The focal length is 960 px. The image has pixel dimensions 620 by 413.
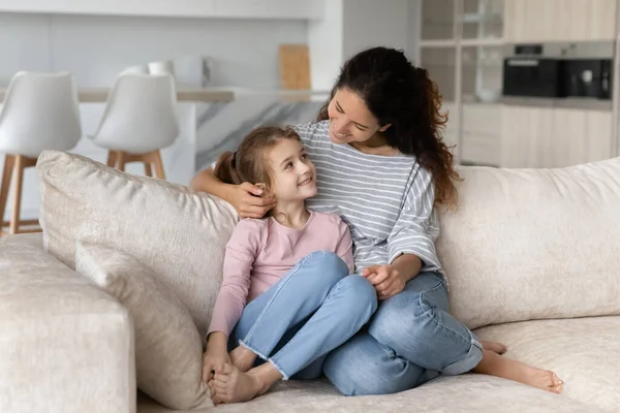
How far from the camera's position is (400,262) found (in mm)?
2076

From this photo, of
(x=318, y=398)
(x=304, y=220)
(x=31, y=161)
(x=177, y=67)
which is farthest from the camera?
(x=177, y=67)

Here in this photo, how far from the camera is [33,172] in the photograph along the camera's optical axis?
18.1 ft

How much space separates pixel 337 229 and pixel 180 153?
3387mm

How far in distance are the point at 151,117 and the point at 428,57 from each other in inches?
106

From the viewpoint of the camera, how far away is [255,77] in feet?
22.6

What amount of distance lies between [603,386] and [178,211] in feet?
3.10

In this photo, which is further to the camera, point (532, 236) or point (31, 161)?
point (31, 161)

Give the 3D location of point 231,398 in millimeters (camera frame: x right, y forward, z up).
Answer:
(-144, 1774, -354)

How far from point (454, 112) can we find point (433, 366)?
460 centimetres

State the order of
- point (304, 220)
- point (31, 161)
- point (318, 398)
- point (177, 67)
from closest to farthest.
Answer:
point (318, 398)
point (304, 220)
point (31, 161)
point (177, 67)

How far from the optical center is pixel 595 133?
200 inches

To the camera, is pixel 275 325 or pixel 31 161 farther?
pixel 31 161

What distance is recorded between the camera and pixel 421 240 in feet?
7.02

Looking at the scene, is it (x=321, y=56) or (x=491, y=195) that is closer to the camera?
(x=491, y=195)

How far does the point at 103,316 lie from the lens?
152cm

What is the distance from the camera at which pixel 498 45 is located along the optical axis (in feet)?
19.4

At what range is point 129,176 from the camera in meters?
2.11

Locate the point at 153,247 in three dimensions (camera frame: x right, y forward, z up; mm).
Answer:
(-325, 1996, -85)

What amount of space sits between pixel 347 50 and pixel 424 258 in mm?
4642

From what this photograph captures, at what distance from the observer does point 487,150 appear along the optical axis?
236 inches

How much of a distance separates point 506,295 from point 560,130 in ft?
10.5

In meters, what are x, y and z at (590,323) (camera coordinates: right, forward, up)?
(0.67, 2.31, -0.28)
